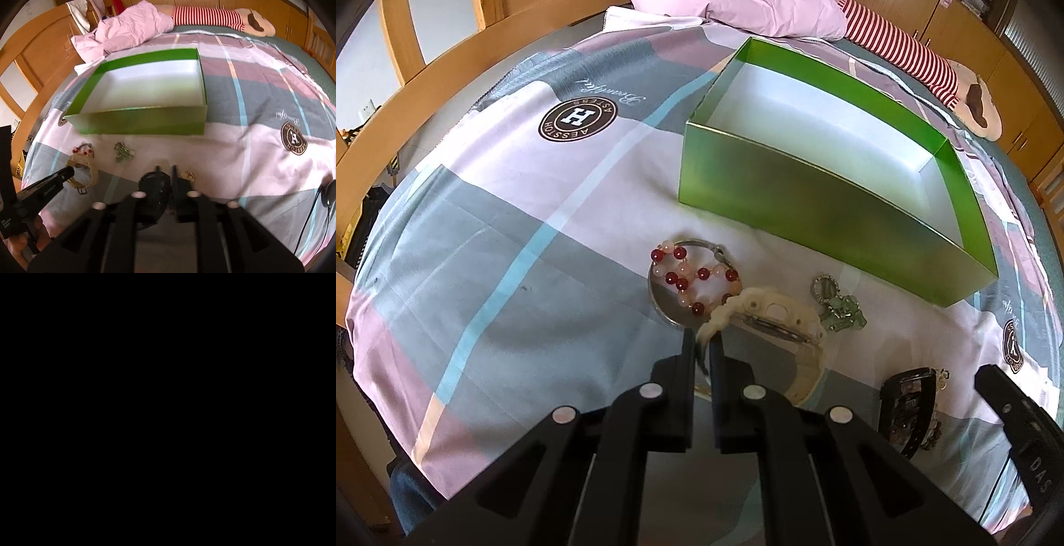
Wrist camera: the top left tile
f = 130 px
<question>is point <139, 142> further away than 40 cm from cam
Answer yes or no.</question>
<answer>No</answer>
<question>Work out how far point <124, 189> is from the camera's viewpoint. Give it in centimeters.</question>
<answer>19.0</answer>
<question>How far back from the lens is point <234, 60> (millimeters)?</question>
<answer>328</answer>
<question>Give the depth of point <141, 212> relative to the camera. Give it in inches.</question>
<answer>2.7</answer>
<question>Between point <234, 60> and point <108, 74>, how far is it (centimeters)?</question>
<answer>40.7</answer>
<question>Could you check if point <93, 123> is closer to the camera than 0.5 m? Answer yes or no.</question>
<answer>Yes</answer>
